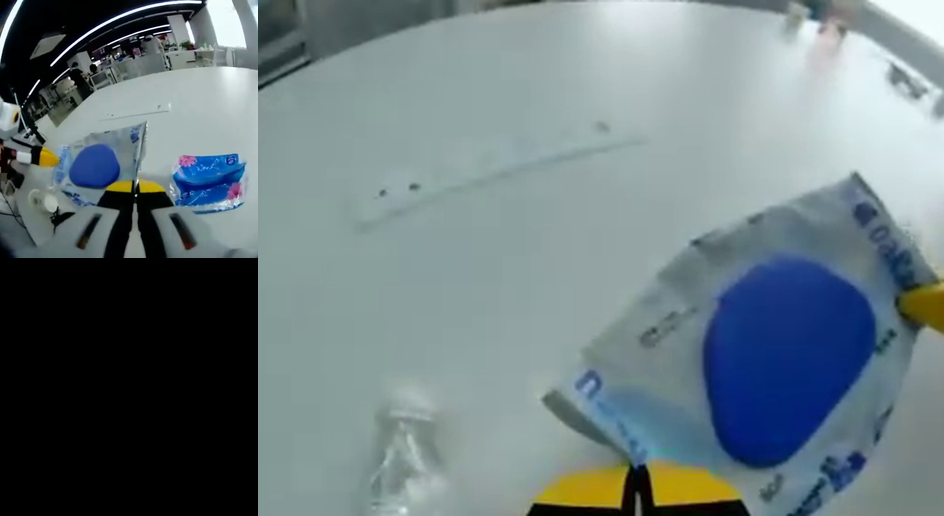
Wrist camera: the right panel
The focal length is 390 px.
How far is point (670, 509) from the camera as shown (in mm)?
79

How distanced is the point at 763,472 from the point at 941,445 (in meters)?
0.232

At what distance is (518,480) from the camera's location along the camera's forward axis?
18.6cm

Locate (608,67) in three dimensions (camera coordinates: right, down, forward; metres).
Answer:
(0.007, -0.273, 0.513)

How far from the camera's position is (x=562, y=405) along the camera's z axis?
12.9 centimetres

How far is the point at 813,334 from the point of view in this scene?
0.161 metres

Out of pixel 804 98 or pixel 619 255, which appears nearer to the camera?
pixel 619 255

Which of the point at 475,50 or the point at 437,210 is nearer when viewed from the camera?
the point at 437,210

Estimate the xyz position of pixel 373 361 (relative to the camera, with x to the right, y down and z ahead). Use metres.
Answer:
(-0.153, 0.065, 0.221)

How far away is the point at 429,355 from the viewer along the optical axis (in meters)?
0.229

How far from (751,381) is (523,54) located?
1.831 feet

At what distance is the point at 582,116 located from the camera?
0.415m

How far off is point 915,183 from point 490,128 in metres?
0.587

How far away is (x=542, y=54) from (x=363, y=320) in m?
0.462

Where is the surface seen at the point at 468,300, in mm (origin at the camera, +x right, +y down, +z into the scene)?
(-91, 28, 256)

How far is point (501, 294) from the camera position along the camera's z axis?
10.34 inches

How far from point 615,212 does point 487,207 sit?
0.107 m

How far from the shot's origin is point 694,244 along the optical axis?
6.66 inches

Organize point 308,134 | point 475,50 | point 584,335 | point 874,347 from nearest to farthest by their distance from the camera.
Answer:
point 874,347 < point 584,335 < point 308,134 < point 475,50

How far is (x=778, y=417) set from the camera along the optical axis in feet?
0.464

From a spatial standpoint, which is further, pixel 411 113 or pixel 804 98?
pixel 804 98

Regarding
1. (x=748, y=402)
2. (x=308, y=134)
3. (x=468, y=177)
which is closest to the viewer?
(x=748, y=402)

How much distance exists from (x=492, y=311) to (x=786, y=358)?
184 millimetres
